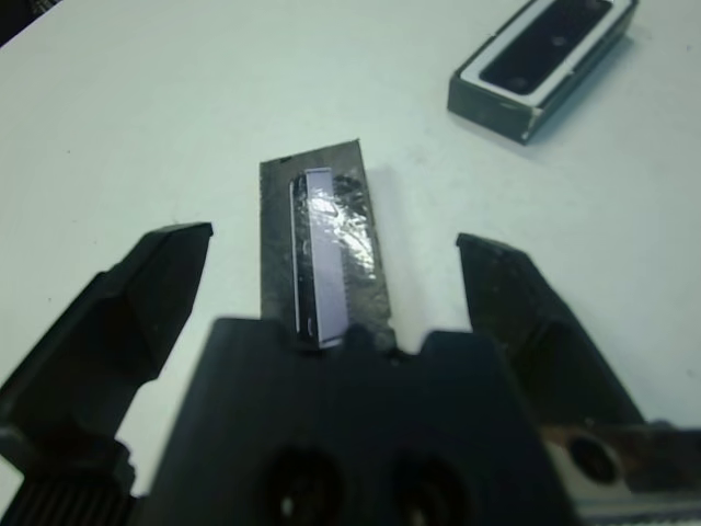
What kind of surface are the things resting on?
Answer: They are resting on a plain white surface.
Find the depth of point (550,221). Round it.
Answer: Looks like 0.17 m.
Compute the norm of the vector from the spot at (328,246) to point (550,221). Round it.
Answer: I get 0.12 m.
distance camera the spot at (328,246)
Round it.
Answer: Close to 0.14 m.
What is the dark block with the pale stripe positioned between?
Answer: It is between the two black fingers of the gripper.
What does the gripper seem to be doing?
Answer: It seems to be reaching to pick up the small dark block between its open fingers.
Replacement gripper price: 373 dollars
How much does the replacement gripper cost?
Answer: The replacement gripper costs 373 dollars.
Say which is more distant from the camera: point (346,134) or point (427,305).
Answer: Point (346,134).
